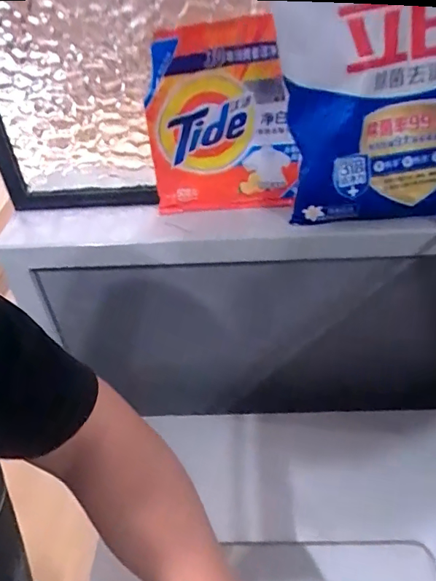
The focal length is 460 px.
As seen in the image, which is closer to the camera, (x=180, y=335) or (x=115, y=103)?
(x=115, y=103)

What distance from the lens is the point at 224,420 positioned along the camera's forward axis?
2.193ft

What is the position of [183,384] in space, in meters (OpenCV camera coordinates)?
(-0.058, 0.157, 0.772)

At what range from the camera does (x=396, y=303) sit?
1.842 ft

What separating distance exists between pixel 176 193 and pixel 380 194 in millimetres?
229

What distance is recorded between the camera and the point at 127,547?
1.195 ft

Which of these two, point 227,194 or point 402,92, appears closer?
point 402,92

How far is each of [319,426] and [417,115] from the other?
0.42 meters

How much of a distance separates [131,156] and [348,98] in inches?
9.80

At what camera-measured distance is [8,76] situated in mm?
475

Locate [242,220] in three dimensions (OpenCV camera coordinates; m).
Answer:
(0.029, -0.083, 0.548)

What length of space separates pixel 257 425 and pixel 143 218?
33.1cm

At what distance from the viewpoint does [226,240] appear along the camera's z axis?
0.53 meters

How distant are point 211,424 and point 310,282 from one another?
25.9cm

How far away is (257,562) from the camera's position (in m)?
0.56

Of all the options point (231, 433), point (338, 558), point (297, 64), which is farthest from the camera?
point (231, 433)

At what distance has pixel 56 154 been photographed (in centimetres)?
53.9

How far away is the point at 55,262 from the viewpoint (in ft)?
1.77

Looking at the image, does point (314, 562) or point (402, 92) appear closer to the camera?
point (402, 92)

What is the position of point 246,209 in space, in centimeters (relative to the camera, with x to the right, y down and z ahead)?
(3.4, -9.7, 55.3)

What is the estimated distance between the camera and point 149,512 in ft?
1.20

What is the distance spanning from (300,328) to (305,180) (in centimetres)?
19.2

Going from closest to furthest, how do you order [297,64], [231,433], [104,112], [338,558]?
[297,64]
[104,112]
[338,558]
[231,433]
